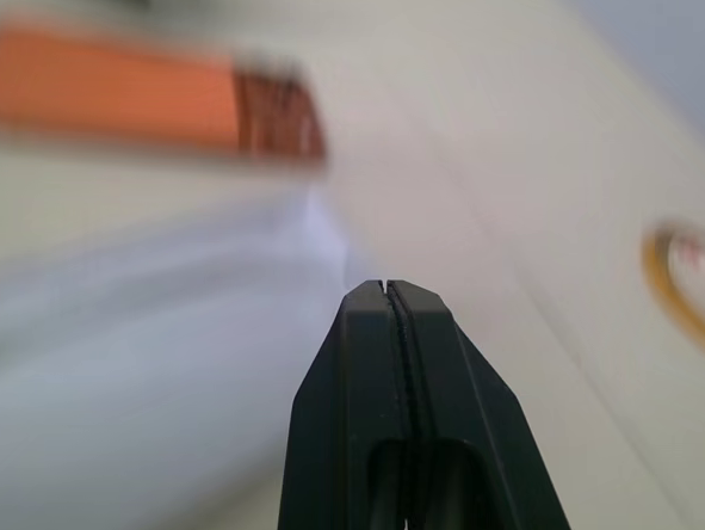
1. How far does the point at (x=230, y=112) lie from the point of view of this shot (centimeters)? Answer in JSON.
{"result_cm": 25.5}
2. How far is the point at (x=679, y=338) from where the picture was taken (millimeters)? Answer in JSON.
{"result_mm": 303}
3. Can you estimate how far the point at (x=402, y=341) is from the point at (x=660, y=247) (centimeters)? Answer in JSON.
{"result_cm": 36.1}
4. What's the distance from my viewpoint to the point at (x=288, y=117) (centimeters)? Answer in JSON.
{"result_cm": 27.4}
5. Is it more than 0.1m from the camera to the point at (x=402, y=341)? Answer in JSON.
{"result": false}
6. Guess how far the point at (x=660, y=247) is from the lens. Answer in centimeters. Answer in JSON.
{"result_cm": 35.4}
